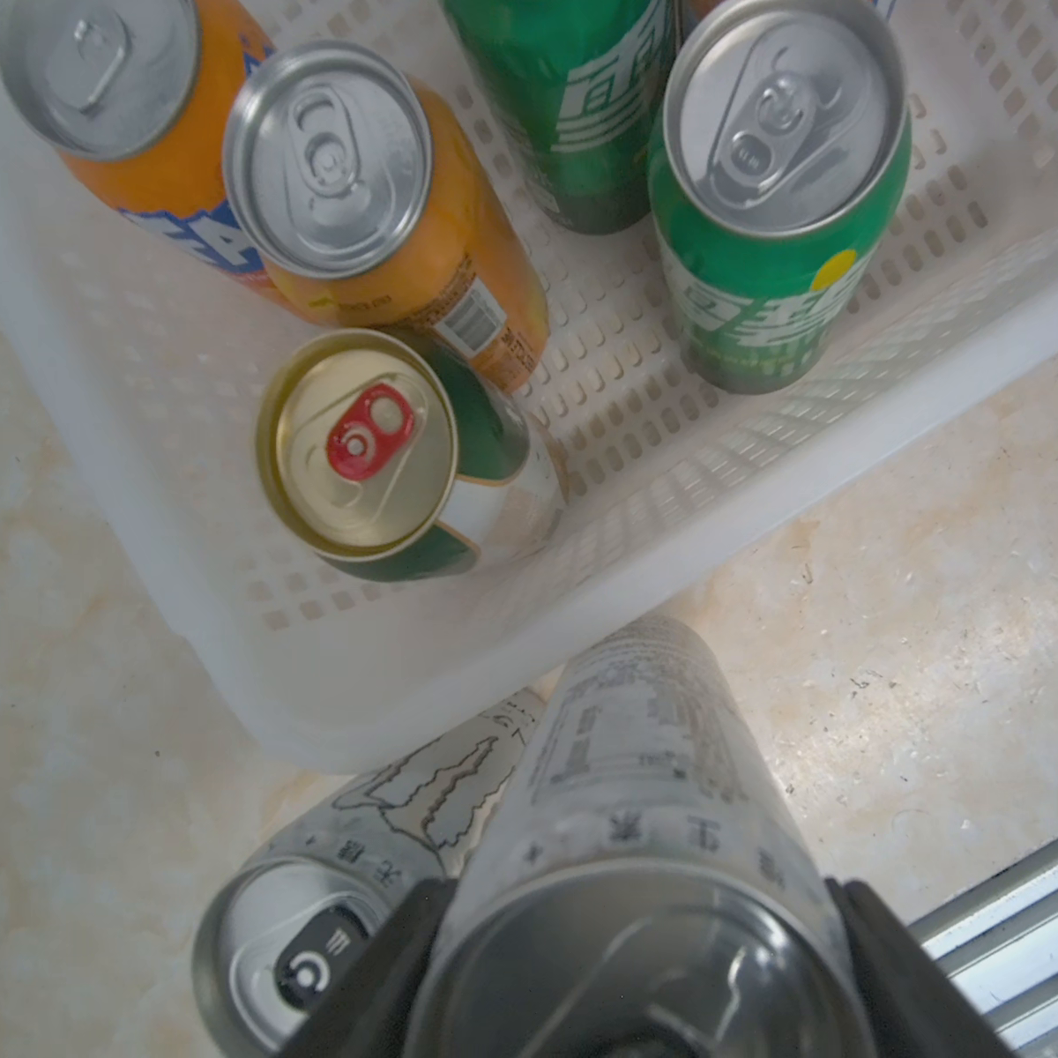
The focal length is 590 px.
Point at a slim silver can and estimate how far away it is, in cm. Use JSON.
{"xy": [323, 883], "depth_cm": 13.2}
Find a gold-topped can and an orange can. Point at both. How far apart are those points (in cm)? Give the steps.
Gold-topped can: at (411, 475), depth ≈ 14.8 cm
Orange can: at (358, 185), depth ≈ 14.6 cm
Offset across the image ≈ 6.8 cm
Depth offset = 14.8 - 14.6 = 0.2 cm
Straight-line distance = sqrt(offset across the image^2 + depth offset^2) = sqrt(6.8^2 + 0.2^2) = 6.8 cm
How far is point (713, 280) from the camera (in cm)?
15.2
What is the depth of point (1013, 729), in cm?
24.9
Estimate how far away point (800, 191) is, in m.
0.14
